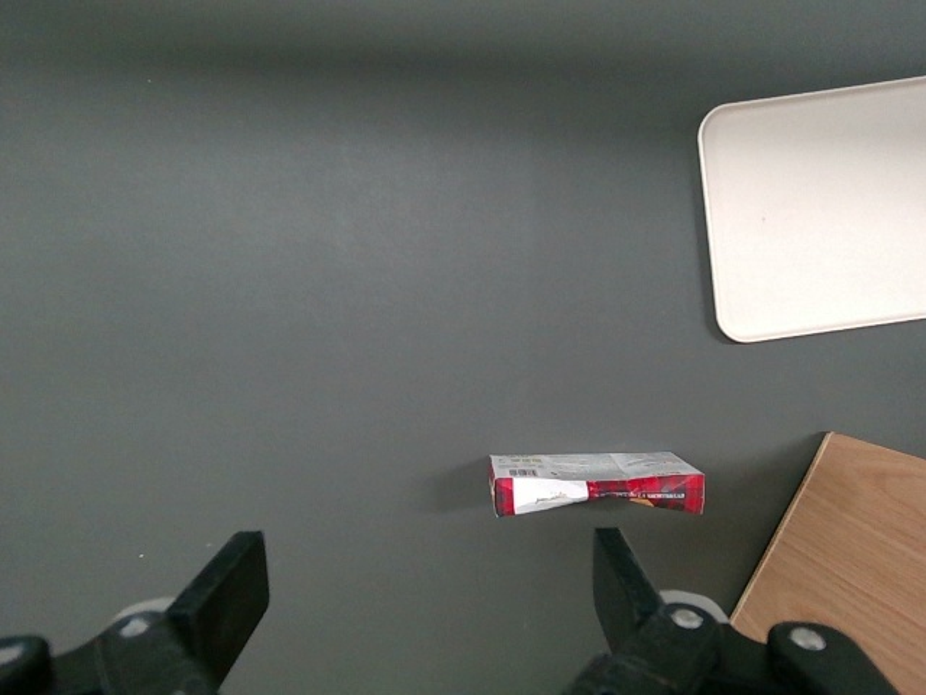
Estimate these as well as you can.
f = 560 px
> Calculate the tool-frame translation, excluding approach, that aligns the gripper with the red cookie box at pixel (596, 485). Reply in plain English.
Go 14.2 centimeters to the right and 14.0 centimeters down.
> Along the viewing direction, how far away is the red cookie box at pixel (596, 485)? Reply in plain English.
Estimated at 55.3 centimeters.
